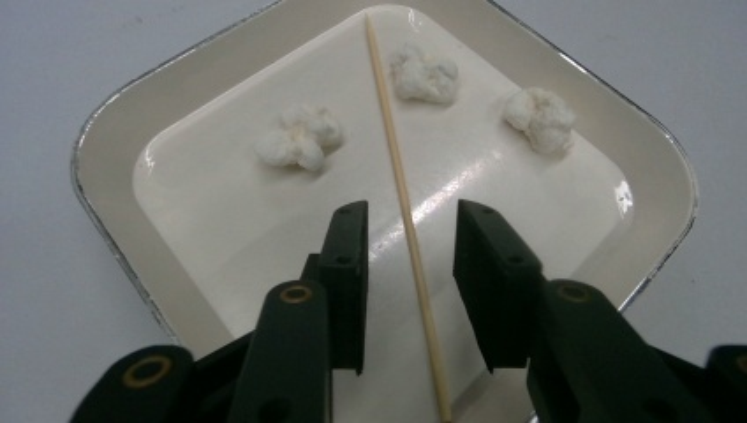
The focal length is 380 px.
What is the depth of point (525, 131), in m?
0.13
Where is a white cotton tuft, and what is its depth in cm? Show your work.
Pixel: (423, 74)
Opposite edges: (392, 70), (457, 77)
Apparent size = √((457 - 392)² + (77 - 70)²) = 65 px
True size ≈ 2.4 cm
Distance = focal length · true size / apparent size = 380 · 2.4 / 65 = 14.0 cm
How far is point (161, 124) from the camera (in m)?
0.13
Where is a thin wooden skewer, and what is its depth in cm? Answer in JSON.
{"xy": [423, 300], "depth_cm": 11.5}
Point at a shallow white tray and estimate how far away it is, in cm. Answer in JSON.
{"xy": [210, 221], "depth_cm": 12.4}
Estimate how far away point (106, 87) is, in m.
0.15
